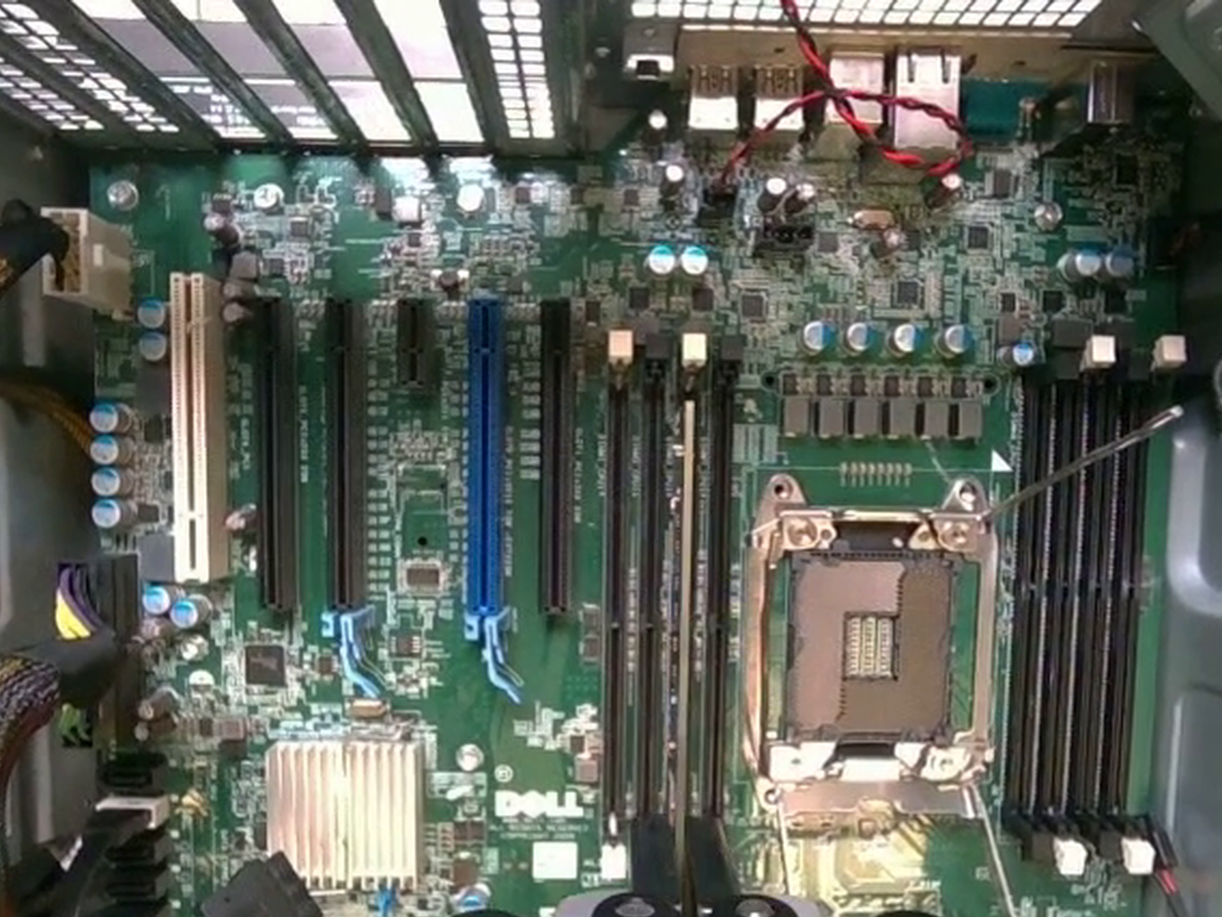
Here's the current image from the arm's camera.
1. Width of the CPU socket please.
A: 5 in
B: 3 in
B
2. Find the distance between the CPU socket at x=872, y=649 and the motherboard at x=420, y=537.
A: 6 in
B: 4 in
A
